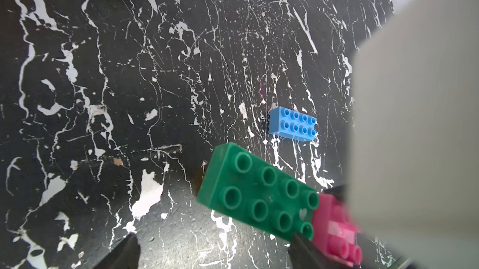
**Would an arrow drawn from the gripper pointing away from the light blue block seen at [291, 124] aim to the left or right?**
Left.

**Ranking the objects by how close they appear to the image's bottom edge, closest first, does the green brick seen at [246, 188] rank above the light blue block seen at [291, 124]?**
Yes.

**Scanning this photo from bottom to top, which do you reach first, the light blue block seen at [291, 124] or the green brick seen at [246, 188]?**
The green brick.

**Suppose someone insists the green brick seen at [246, 188] is not closer to the camera than the light blue block seen at [291, 124]. Are they right or wrong?**
Wrong.

